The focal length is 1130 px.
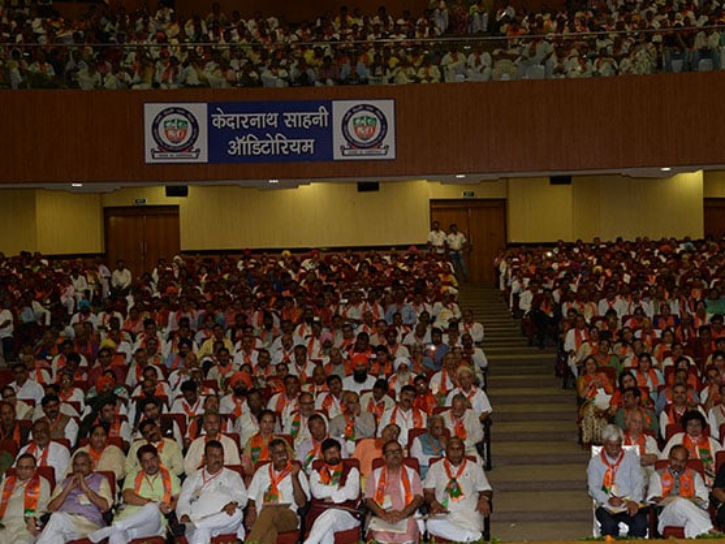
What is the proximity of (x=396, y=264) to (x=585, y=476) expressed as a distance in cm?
869

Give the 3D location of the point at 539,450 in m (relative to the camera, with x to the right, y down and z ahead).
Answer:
(1.61, 1.63, 10.09)

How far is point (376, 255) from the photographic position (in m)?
20.0

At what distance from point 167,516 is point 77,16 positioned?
18.9 m

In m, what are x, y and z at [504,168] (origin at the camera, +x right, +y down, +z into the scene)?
(2.08, -1.52, 16.49)

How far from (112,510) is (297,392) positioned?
2.38 metres

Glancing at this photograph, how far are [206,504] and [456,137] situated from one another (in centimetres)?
1000

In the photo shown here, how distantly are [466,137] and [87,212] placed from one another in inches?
395

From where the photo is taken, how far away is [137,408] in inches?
392

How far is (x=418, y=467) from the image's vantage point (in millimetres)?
7501

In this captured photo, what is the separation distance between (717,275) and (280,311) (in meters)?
5.89

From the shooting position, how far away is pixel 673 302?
43.7 feet

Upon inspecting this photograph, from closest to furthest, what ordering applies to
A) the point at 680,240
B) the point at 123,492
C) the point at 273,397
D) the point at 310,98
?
the point at 123,492
the point at 273,397
the point at 310,98
the point at 680,240

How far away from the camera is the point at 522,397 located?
1172 cm

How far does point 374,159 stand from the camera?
54.2 feet

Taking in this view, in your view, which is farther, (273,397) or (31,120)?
(31,120)

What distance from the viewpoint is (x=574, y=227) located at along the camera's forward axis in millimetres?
22809

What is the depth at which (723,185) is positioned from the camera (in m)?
24.0

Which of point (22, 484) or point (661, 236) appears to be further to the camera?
point (661, 236)

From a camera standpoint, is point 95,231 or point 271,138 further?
point 95,231

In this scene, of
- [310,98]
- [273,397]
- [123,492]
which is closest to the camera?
[123,492]

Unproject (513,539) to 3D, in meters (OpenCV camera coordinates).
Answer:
(1.13, 2.01, 8.31)

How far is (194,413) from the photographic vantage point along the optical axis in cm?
967
